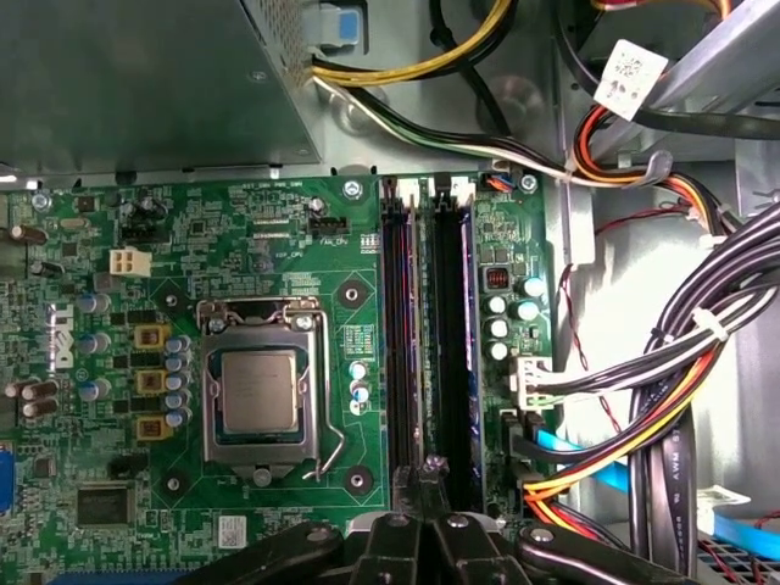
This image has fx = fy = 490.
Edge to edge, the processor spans 3 cm.
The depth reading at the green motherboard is 20 cm.
